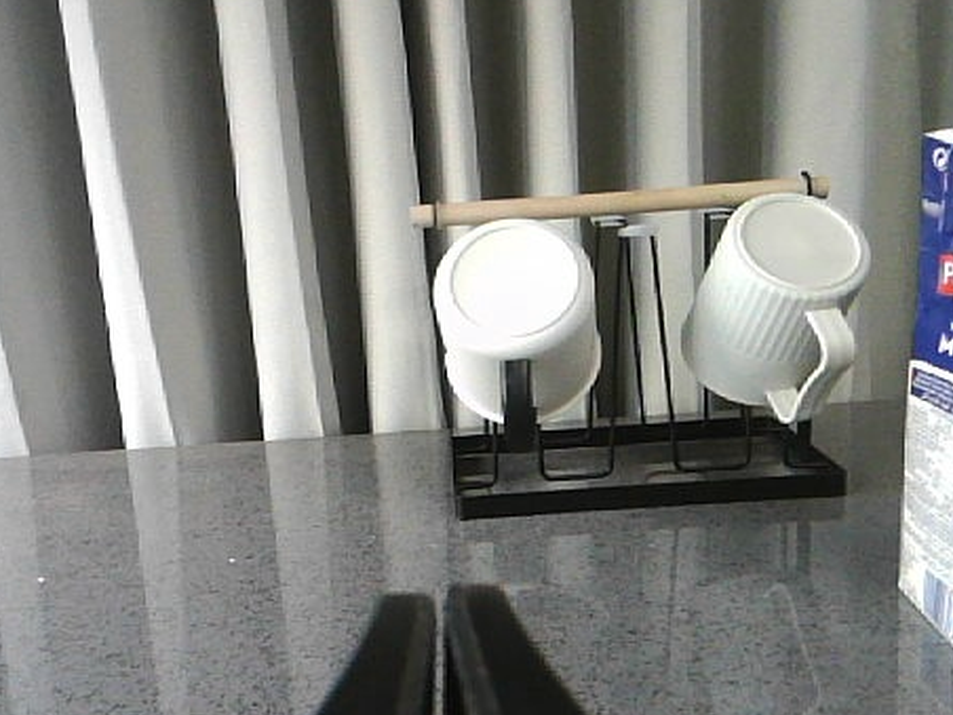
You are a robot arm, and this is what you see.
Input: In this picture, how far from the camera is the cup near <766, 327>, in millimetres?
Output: Approximately 547 millimetres.
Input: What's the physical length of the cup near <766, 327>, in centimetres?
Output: close to 11.9 centimetres
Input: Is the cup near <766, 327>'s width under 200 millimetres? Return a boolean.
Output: true
